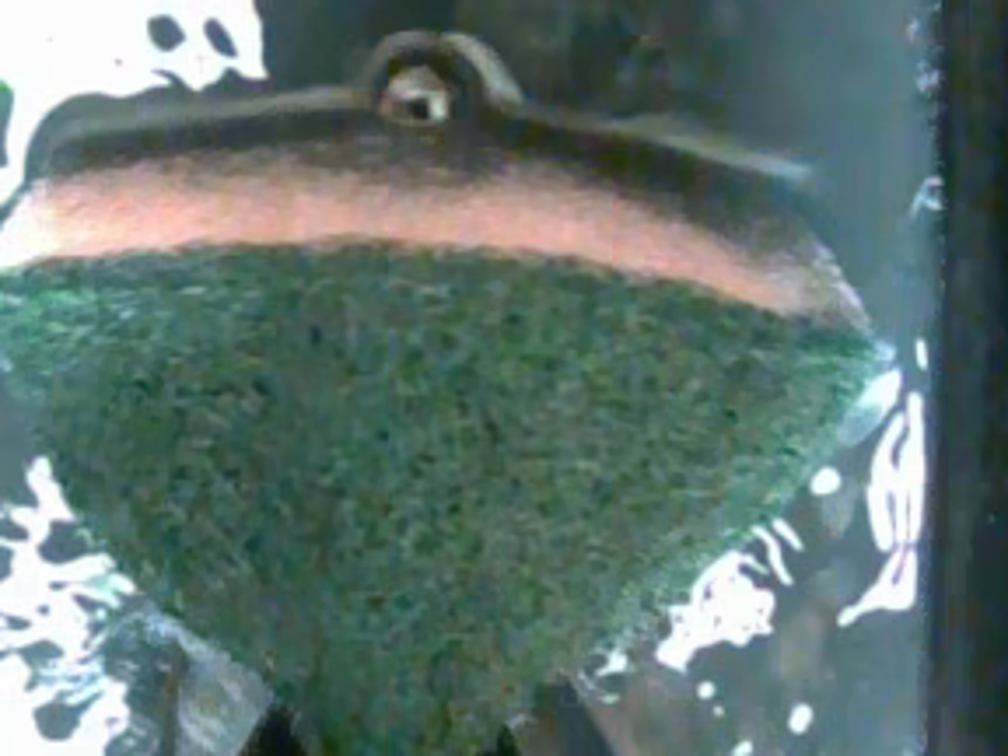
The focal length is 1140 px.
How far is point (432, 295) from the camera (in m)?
0.07
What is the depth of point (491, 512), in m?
0.08
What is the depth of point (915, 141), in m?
0.09
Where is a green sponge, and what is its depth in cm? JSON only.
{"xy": [425, 470], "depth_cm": 7.7}
